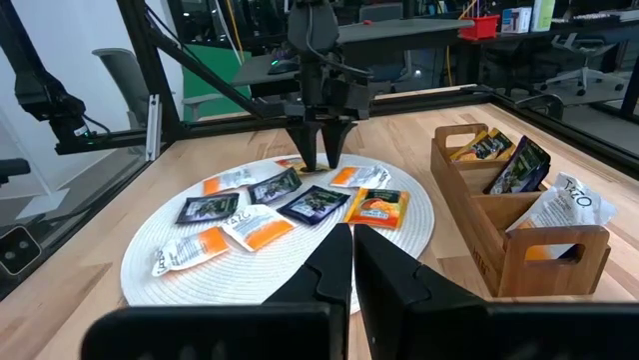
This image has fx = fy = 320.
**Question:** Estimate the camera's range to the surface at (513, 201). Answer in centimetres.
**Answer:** 31.3 cm, roughly.

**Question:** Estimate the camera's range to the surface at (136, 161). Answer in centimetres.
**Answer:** 65.4 cm, roughly.

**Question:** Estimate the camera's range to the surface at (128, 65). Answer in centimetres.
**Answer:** 193.4 cm, roughly.

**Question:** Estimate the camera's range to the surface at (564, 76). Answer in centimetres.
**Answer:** 352.8 cm, roughly.

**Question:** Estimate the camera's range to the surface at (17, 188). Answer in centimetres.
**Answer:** 221.9 cm, roughly.

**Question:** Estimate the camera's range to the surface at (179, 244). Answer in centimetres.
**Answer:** 37.9 cm, roughly.

